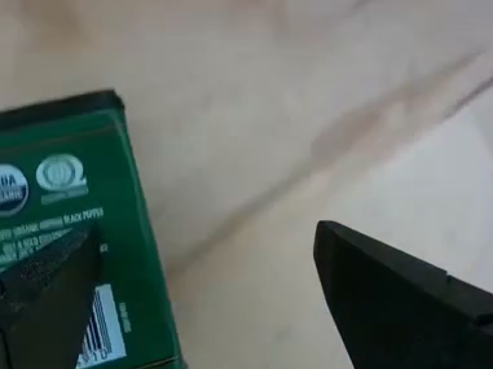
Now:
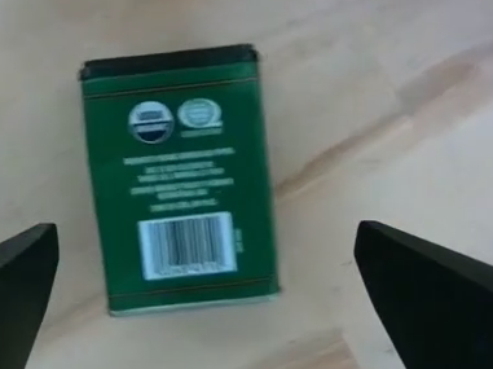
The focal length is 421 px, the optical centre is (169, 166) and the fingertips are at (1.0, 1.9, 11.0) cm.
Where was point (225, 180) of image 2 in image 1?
[98, 247]
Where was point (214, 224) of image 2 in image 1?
[90, 301]
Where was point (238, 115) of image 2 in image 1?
[104, 170]
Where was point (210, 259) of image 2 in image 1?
[94, 347]
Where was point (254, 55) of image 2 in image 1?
[117, 101]
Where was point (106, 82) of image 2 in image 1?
out of view
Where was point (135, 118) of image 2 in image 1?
out of view
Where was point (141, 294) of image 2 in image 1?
out of view
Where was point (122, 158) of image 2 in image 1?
out of view
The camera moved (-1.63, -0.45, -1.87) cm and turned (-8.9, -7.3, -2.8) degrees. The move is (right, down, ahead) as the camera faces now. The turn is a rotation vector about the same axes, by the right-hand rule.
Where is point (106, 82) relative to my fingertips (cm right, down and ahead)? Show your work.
In image 1: out of view, so can't triangulate
Depth by eye ≈ 12.4 cm
Right of the camera = (x − centre x) × depth ÷ focal length = (106 − 169) × 12.4 ÷ 421 = -1.9 cm
Down from the camera = (y − centre y) × depth ÷ focal length = (82 − 166) × 12.4 ÷ 421 = -2.5 cm
From the fingertips = (right, down, depth) − fingertips = (-1.9, -2.5, 12.4) − (1.0, 1.9, 11.0) = (-2.9, -4.4, 1.4) cm
Would closing now pinch that exact spot? no
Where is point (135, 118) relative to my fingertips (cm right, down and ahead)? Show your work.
In image 1: out of view, so can't triangulate
Depth by eye ≈ 12.5 cm
Right of the camera = (x − centre x) × depth ÷ focal length = (135 − 169) × 12.5 ÷ 421 = -1.0 cm
Down from the camera = (y − centre y) × depth ÷ focal length = (118 − 166) × 12.5 ÷ 421 = -1.4 cm
From the fingertips = (right, down, depth) − fingertips = (-1.0, -1.4, 12.5) − (1.0, 1.9, 11.0) = (-2.0, -3.3, 1.5) cm
Would closing now pinch that exact spot? no
